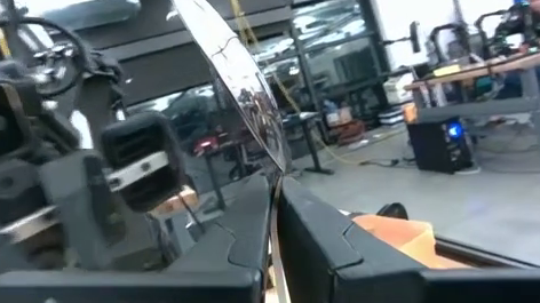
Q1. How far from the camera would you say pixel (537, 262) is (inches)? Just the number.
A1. 74.5

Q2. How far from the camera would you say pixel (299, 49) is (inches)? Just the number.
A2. 213.8

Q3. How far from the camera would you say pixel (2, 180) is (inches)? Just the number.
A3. 7.2

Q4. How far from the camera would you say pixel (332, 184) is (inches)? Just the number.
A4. 166.0

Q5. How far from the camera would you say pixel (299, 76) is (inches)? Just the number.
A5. 214.2

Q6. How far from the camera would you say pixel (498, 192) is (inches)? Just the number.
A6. 108.7

